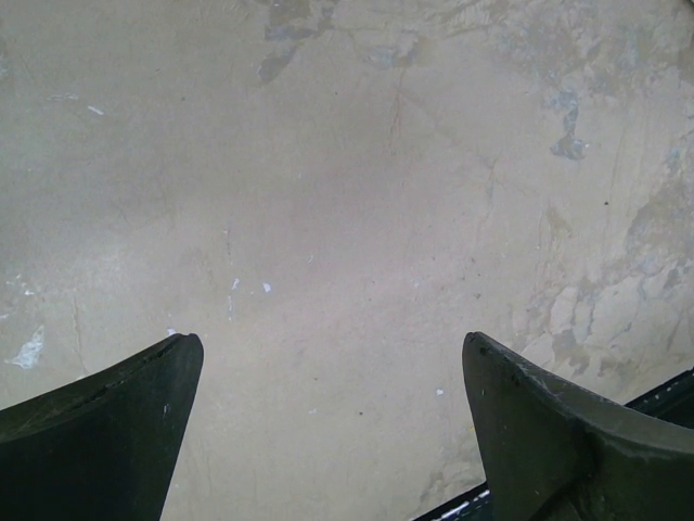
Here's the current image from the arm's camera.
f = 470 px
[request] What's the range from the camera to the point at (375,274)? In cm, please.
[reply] 35.3
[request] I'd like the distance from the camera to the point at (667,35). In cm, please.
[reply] 39.6
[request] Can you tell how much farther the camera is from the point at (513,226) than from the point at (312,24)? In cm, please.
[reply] 5.7
